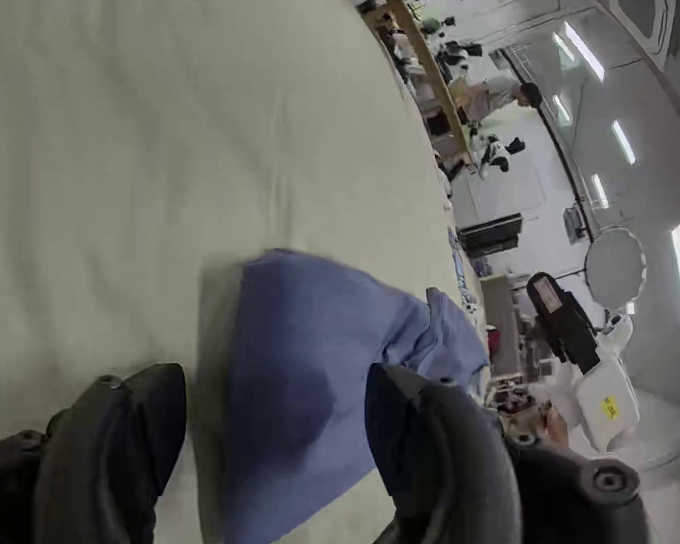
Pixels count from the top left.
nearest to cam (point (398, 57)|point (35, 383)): point (35, 383)
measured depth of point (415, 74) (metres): 3.88
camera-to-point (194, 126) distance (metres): 0.13
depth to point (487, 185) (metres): 4.67
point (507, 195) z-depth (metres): 4.61
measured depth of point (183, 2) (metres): 0.13
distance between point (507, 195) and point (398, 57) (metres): 2.70
